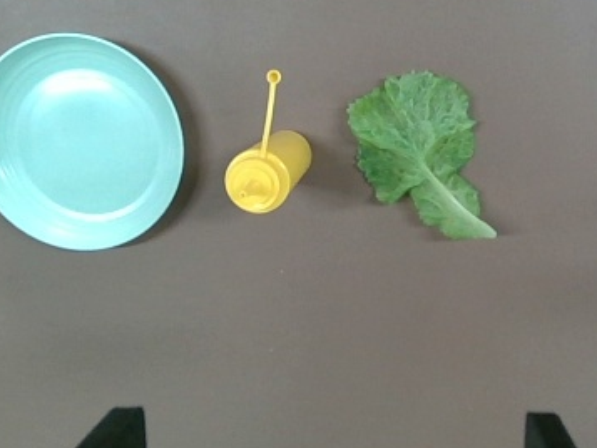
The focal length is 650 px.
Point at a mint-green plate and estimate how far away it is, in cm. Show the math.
Pixel: (72, 126)
Edges: (2, 215), (148, 69)
Size in the image = √((148 − 2)² + (215 − 69)²) = 206 px
Real size ≈ 19.8 cm
Depth = focal length × real size ÷ size in the image = 650 × 19.8 ÷ 206 = 62.5 cm
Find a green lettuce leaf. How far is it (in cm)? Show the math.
Pixel: (410, 126)
Edges: (402, 75), (431, 225)
Size in the image = √((431 − 402)² + (225 − 75)²) = 153 px
Real size ≈ 14.0 cm
Depth = focal length × real size ÷ size in the image = 650 × 14.0 ÷ 153 = 59.5 cm
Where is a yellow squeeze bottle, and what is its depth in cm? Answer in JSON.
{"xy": [266, 171], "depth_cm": 46.2}
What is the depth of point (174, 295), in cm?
64.1
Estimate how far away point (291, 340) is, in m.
0.65
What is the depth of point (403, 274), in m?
0.64
